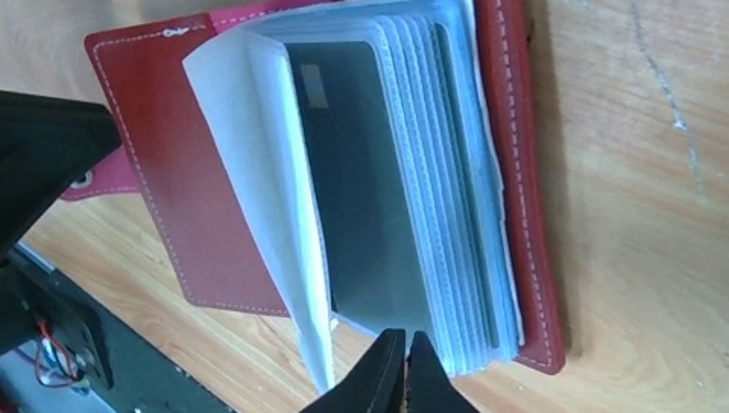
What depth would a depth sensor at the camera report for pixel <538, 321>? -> 16.4 cm
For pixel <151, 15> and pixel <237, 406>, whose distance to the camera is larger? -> pixel <237, 406>
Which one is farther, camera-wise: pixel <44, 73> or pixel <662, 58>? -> pixel <44, 73>
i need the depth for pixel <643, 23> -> 12.5 cm
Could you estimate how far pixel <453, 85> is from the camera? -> 14.7 cm
